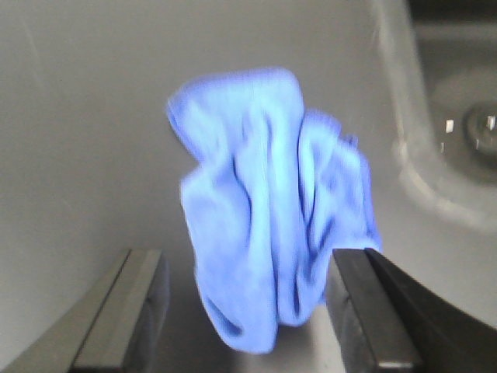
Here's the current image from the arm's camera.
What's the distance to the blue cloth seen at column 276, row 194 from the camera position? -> 0.208 meters
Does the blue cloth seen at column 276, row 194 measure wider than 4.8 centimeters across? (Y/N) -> Y
